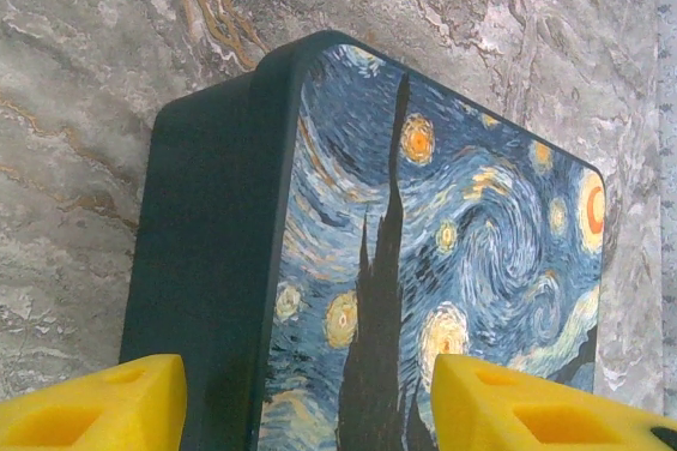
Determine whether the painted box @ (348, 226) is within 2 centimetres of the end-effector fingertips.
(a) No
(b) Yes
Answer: (a)
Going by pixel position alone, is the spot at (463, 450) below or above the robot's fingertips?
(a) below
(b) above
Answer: (a)
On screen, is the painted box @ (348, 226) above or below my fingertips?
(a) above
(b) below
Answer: (a)
